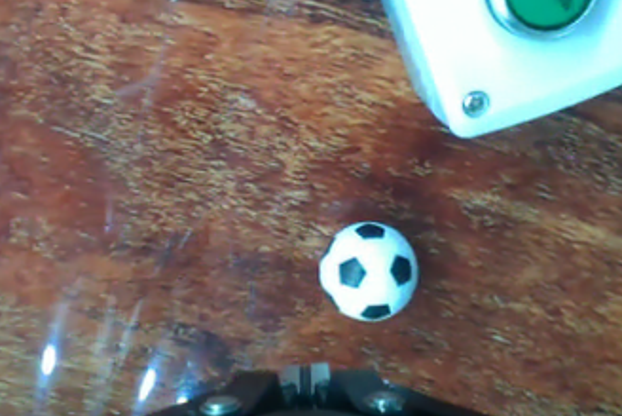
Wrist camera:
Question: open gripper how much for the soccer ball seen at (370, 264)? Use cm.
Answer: 3.4cm

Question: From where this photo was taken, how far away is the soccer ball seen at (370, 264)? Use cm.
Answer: 30.0cm

